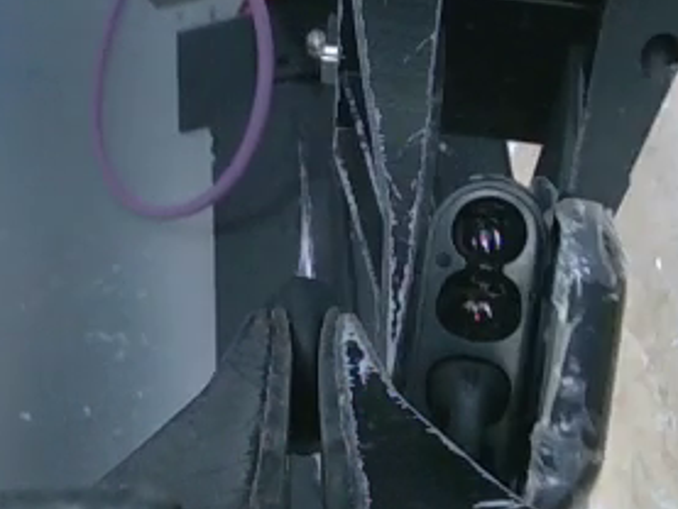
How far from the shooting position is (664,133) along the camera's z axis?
0.45 meters

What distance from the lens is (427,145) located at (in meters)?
0.19

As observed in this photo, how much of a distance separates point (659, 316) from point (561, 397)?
268 mm

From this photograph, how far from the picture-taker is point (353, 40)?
20.0cm

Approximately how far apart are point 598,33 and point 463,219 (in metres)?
0.04

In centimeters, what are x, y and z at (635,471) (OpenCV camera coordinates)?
(12.0, 8.8, 39.8)

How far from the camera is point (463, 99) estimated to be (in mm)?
232

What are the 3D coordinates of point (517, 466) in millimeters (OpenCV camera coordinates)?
(32, 38, 177)

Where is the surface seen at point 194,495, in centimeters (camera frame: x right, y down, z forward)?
(-1.2, 1.9, 7.7)

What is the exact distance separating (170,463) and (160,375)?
387 millimetres

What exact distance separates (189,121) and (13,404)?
17.0cm

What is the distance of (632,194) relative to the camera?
44.0 cm

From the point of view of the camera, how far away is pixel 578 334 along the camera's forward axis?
0.17 m

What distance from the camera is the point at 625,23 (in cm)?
18.0

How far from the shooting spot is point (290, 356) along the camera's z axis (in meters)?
0.12

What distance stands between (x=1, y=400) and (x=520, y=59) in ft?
1.17

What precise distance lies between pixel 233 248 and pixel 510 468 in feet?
1.02

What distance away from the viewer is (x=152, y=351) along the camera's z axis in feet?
1.54
